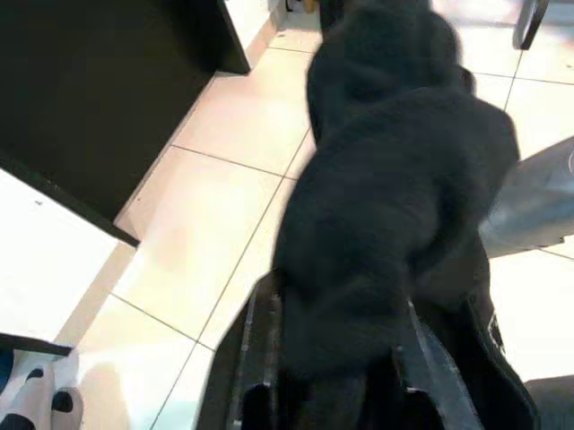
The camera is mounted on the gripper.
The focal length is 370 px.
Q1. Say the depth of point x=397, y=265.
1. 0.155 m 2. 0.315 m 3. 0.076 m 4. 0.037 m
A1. 3

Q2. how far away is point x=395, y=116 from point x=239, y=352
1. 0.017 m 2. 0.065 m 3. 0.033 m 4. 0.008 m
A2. 2

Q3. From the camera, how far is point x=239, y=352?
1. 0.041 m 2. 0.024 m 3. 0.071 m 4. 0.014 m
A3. 3

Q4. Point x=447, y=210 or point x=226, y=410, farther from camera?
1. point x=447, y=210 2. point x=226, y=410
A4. 1

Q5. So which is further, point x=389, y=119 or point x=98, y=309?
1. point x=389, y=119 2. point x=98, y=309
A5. 2

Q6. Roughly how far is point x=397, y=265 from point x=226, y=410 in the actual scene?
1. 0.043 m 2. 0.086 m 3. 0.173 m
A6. 1

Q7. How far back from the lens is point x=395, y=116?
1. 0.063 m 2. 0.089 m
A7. 2

